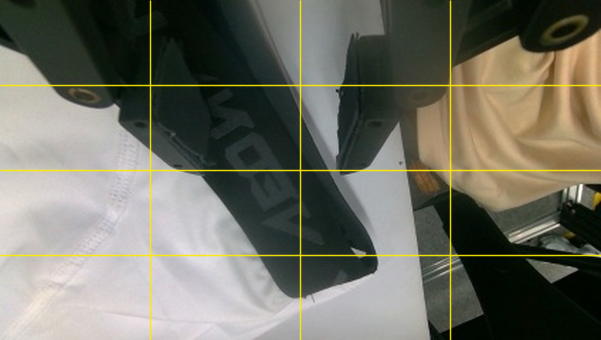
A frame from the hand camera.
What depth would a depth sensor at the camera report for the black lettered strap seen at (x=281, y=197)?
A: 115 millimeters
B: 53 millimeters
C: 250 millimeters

A

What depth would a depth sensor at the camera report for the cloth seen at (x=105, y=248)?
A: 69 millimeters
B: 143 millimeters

B

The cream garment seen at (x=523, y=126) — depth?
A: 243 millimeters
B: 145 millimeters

A

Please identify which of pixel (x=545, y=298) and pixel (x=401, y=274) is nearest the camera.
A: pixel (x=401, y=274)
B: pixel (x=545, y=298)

A

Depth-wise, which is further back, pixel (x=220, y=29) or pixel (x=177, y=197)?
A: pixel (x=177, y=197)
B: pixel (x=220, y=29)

A

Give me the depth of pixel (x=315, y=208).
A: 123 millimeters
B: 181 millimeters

A

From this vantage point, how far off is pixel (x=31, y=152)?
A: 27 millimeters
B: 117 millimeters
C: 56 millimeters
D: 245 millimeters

B

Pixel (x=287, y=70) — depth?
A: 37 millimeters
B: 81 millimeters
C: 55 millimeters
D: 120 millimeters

D

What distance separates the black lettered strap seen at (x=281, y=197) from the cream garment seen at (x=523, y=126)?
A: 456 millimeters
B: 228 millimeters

B

